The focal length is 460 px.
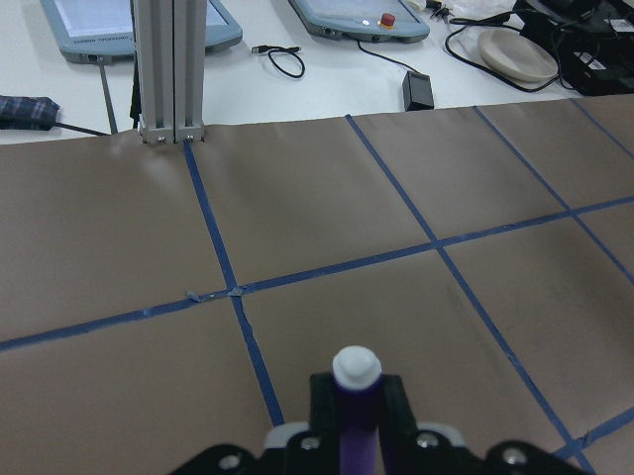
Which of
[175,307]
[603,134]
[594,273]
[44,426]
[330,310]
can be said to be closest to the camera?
[44,426]

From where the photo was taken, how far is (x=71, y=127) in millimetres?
566

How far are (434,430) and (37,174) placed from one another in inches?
18.97

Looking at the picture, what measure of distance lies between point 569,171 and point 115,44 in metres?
0.715

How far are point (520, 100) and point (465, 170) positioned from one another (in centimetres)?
42.1

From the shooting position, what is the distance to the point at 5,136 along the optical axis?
56.8 cm

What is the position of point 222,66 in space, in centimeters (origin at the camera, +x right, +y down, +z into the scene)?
(-16.4, -29.2, 77.6)

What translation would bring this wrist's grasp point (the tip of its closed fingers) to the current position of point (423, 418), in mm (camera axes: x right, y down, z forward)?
(77, 97, 237)

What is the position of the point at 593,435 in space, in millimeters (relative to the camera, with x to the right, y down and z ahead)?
(255, 183, 425)

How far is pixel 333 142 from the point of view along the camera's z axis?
603 mm

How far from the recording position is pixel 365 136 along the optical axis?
627 millimetres

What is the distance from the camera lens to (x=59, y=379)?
0.350 meters

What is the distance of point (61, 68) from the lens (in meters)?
0.670

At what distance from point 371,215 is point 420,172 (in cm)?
11.6

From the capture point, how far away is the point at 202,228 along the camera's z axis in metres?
0.469

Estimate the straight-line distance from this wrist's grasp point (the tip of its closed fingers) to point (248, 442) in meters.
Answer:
0.226

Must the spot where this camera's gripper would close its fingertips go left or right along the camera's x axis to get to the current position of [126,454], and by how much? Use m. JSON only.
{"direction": "left", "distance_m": 0.151}

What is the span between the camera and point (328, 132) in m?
0.613

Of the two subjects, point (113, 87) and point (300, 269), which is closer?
point (300, 269)

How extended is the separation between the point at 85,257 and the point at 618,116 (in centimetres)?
90.6

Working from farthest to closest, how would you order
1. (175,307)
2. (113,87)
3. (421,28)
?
(421,28) → (113,87) → (175,307)

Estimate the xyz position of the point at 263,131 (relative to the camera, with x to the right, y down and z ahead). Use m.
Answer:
(-0.072, -0.138, 0.584)

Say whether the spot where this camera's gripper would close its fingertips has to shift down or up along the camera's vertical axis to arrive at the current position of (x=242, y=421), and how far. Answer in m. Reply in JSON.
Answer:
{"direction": "down", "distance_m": 0.086}

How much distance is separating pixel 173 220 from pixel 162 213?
0.014 metres

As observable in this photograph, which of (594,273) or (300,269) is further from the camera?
(594,273)

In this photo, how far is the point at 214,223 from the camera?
477 mm

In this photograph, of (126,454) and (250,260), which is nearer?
(126,454)
